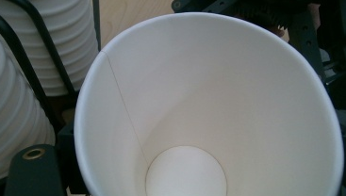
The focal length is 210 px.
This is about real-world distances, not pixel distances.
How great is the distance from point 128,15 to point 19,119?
25.6cm

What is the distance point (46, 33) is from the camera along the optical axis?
5.95 inches

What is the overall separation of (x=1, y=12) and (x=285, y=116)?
177mm

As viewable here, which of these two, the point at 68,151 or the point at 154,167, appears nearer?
the point at 68,151

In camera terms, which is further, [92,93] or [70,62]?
[70,62]

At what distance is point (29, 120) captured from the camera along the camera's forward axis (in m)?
0.144

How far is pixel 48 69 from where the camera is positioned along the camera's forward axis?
18.4 cm

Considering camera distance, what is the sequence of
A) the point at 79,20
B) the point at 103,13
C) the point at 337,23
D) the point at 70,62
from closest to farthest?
the point at 337,23
the point at 79,20
the point at 70,62
the point at 103,13

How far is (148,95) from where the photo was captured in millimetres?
99

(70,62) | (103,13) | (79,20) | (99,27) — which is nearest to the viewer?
(79,20)

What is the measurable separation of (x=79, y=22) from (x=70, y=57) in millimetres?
34

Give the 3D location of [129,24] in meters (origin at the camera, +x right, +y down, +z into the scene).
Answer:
(-0.068, -0.117, 0.327)

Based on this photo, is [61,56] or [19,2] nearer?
[19,2]

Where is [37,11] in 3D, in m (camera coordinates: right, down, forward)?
(-0.091, -0.058, 0.138)

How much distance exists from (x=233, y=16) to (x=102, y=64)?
0.116m

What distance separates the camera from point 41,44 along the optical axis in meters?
0.161

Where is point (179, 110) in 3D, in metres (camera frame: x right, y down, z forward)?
(0.004, 0.007, 0.112)

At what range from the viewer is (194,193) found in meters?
0.129

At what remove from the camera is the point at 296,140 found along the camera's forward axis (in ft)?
0.238

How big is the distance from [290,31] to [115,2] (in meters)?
0.303

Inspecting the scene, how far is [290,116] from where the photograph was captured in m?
0.076

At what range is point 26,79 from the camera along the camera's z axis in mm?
146

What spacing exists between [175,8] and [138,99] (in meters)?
0.101
